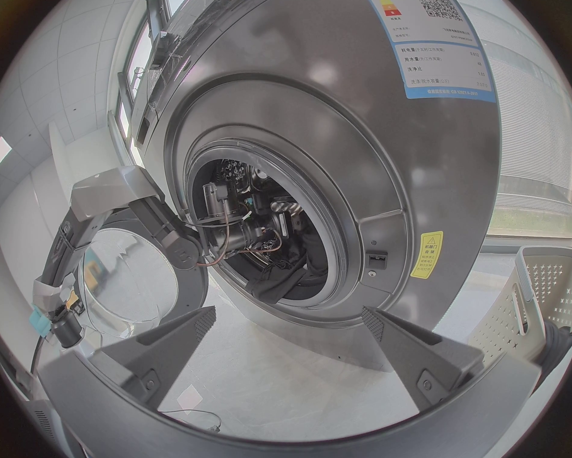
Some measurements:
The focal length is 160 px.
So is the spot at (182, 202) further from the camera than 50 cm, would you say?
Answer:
no
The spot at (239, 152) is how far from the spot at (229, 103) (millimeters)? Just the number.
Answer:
53
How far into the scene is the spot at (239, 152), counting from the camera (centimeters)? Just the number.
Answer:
15.5
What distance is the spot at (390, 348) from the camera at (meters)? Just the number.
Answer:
0.062
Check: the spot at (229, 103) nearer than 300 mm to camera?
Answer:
yes
